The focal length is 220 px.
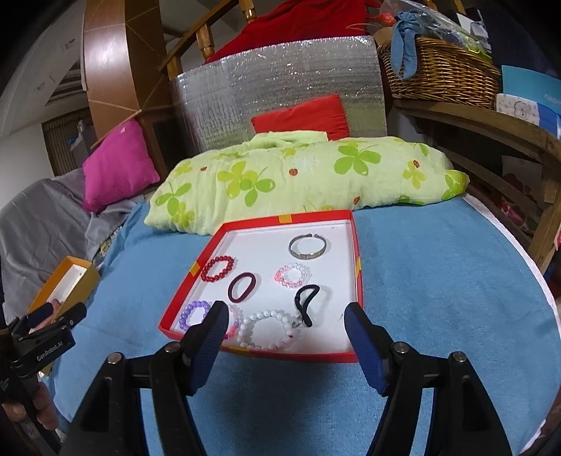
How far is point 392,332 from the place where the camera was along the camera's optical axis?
0.701 feet

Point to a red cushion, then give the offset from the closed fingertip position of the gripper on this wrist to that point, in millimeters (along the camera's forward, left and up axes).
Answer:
(305, 116), offset (670, -88, 598)

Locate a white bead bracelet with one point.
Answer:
(268,330)

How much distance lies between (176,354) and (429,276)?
12.59 inches

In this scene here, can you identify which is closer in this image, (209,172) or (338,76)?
(209,172)

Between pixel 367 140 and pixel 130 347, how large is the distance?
2.083ft

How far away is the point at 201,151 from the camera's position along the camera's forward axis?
1.011 meters

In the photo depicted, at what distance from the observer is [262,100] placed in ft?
2.704

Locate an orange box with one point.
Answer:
(83,276)

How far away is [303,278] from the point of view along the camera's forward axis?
30.6 cm

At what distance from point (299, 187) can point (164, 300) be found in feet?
1.120

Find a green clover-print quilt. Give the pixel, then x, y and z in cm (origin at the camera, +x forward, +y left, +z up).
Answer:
(298,172), at (43.4, -3.0, 15.7)

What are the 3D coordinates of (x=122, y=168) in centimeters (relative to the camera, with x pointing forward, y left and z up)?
(64.2, 64.9, 31.6)

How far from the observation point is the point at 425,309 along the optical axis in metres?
0.224

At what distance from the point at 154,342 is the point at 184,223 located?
29.9 cm

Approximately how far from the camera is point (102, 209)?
2.143 feet

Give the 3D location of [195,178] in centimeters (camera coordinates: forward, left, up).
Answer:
(49.6, 22.7, 17.5)

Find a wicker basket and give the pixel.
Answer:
(441, 66)

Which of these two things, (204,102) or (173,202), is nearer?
(173,202)

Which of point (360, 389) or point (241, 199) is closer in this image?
point (360, 389)

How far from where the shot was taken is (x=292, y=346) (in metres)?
0.227

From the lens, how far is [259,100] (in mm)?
826

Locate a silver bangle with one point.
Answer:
(309,246)
